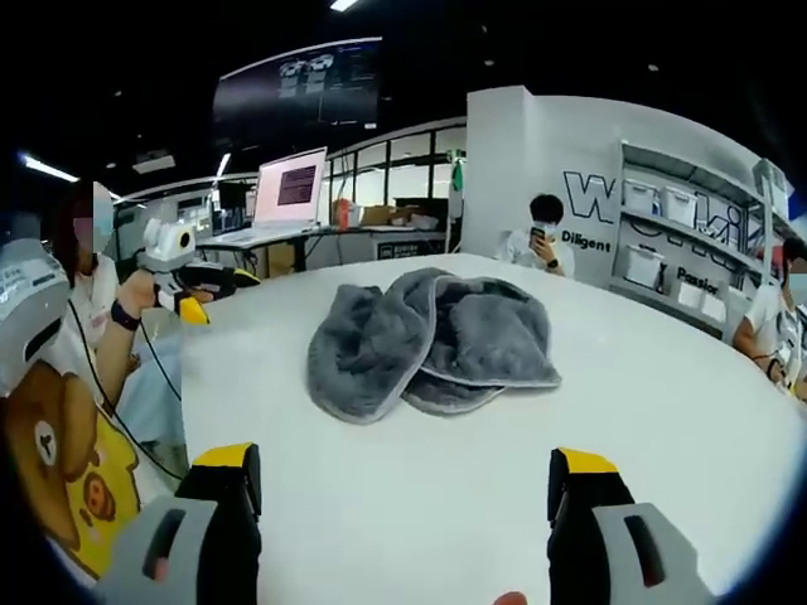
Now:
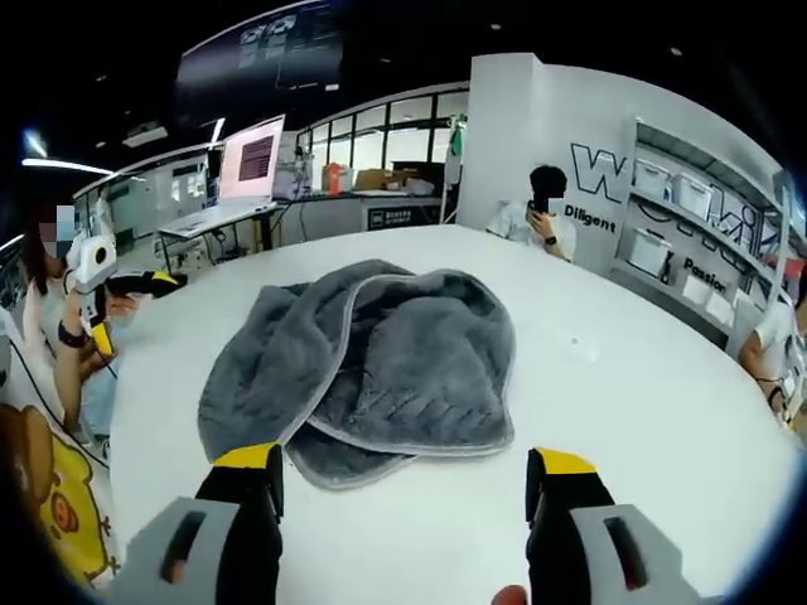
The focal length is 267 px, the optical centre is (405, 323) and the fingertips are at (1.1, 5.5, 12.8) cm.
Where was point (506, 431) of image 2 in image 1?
[555, 376]
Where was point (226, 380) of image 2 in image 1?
[326, 351]
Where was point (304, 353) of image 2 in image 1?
[402, 325]
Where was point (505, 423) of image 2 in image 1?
[553, 370]
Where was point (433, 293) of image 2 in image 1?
[479, 293]
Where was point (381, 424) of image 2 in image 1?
[476, 366]
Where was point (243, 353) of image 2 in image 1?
[341, 330]
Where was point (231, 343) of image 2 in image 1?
[325, 324]
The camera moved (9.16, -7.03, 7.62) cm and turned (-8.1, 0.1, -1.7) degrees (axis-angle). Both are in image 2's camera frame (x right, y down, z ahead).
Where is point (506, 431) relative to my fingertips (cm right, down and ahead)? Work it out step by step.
In image 1: (555, 376)
Lens distortion: significant, but it mostly cancels in the depth
With the camera's turn undone = (555, 376) rotated by (8.1, -0.1, 1.7) degrees = (551, 342)
Disparity in y = 342 - 431 = -89 px
Pixels from centre = 342 - 323 = 19 px
Depth = (focal length * move down - pixels from centre * move ahead) / disparity = (267 * (-7.03) - 19 * 7.62) / (-89) = (-1877.01 - 144.78) / (-89) = -2021.79 / (-89) = 22.7 cm
Right of the camera: about 9.6 cm
Down from the camera: about 10.4 cm
From the fingertips = (right, down, depth) - fingertips = (9.6, 10.4, 22.7) - (1.1, 5.5, 12.8) = (8.5, 4.9, 9.9) cm
Is that point where the fingertips would close? no
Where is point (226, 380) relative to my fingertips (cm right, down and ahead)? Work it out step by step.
In image 1: (326, 351)
Lens distortion: too large to triangulate
Depth: about 21.8 cm
Right of the camera: about -17.9 cm
Down from the camera: about 5.7 cm
From the fingertips = (right, down, depth) - fingertips = (-17.9, 5.7, 21.8) - (1.1, 5.5, 12.8) = (-19.0, 0.2, 9.0) cm
Is that point where the fingertips would close? no
